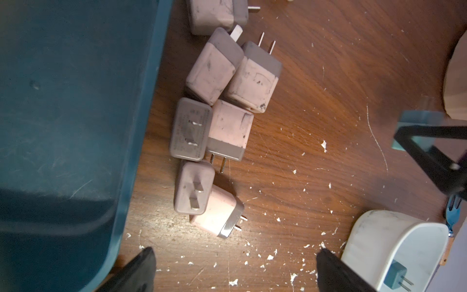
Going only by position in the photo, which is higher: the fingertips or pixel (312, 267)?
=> In the photo, the fingertips appear higher than pixel (312, 267).
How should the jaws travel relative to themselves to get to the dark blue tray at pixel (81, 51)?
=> Move the gripper 11.4cm to the left, 9.6cm up and 7.9cm forward.
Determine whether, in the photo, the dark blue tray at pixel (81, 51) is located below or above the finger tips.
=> The dark blue tray at pixel (81, 51) appears above the finger tips in the photo.
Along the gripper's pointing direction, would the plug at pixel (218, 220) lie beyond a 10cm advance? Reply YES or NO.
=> NO
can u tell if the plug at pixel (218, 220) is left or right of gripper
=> The plug at pixel (218, 220)? left.
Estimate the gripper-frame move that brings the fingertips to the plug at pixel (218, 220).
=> In the tool frame, the offset from the fingertips to the plug at pixel (218, 220) is 1.5cm to the left, 4.4cm down and 5.6cm forward.
